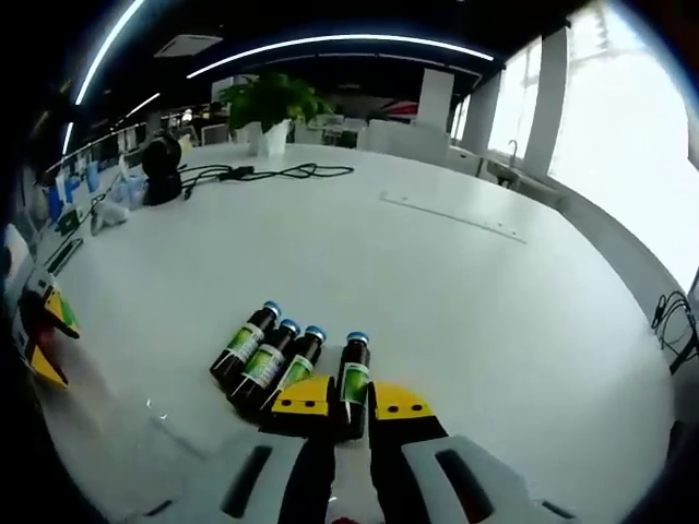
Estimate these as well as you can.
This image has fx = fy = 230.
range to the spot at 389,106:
452.1 cm
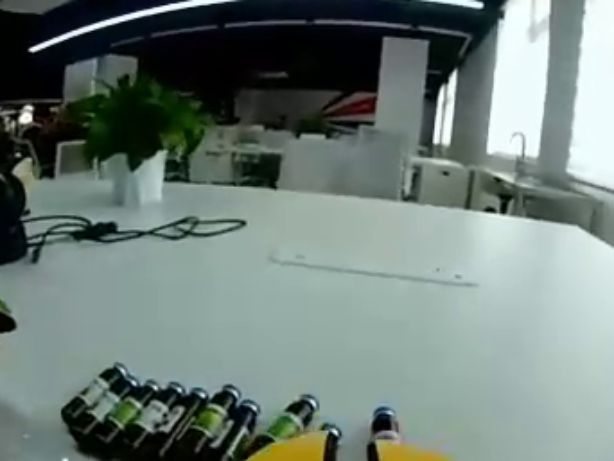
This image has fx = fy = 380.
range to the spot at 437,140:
566.7 cm
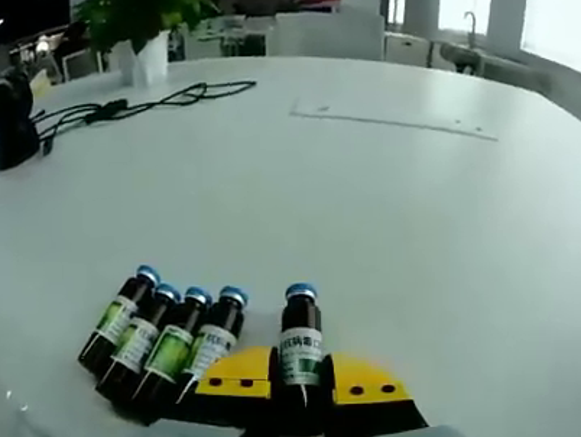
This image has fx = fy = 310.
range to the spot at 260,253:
19.1 cm
